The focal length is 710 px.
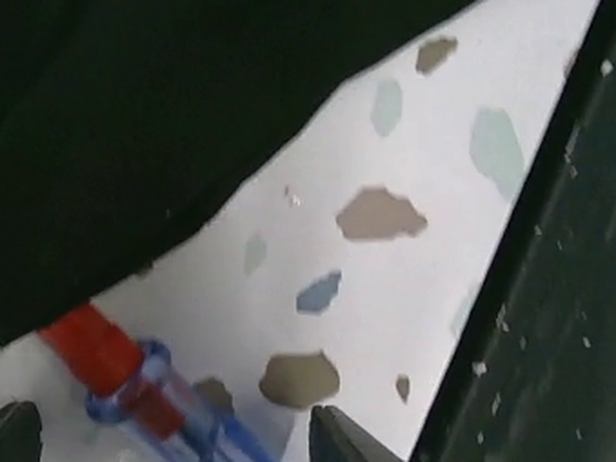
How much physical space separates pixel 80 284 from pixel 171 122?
0.033 metres

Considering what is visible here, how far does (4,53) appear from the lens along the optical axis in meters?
0.113

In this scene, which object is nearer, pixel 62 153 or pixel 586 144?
pixel 62 153

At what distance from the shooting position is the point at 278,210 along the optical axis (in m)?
0.152

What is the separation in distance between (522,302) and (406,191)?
41 millimetres

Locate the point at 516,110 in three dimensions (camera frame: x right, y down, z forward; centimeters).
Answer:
(4.5, -2.6, 16.6)

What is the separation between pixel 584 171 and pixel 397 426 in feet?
0.238

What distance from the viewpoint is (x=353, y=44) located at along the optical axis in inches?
5.66

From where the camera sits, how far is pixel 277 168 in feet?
0.492

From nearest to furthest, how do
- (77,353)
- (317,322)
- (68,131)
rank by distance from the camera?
(68,131) < (77,353) < (317,322)

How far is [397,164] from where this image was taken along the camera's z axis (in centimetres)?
15.9

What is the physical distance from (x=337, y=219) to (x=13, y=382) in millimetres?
77

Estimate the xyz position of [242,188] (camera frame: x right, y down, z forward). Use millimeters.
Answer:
(-14, -9, 148)

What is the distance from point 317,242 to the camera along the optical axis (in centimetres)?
15.6

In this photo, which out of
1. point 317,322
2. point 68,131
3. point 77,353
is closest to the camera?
point 68,131

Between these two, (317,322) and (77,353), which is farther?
(317,322)

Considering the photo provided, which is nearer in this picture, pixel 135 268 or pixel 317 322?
pixel 135 268

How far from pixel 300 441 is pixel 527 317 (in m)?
0.061

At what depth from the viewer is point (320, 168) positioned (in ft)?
0.503

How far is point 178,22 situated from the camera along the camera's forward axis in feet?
0.380

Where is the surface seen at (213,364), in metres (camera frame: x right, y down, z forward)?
(-0.021, 0.029, 0.153)

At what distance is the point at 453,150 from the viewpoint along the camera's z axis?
0.163 m

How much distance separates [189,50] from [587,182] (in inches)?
3.97
